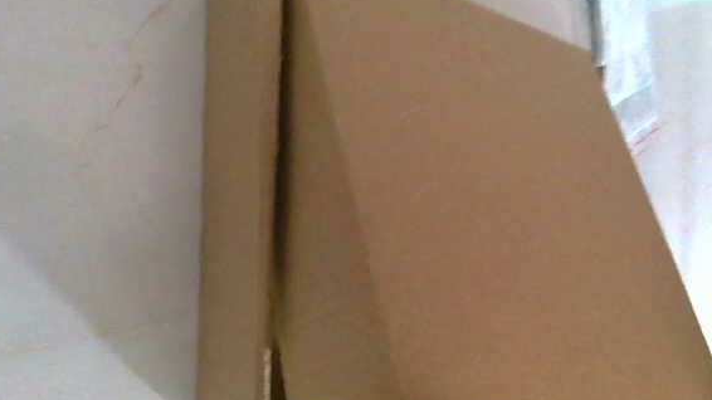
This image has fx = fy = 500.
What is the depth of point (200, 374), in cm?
17.0
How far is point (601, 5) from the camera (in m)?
0.283
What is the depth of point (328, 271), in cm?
11.9
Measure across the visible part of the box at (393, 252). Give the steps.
Real size ≈ 17.2 cm
Opposite edges: (203, 248), (671, 258)
Size in the image = √((671 − 203)² + (258 − 248)²) = 468 px
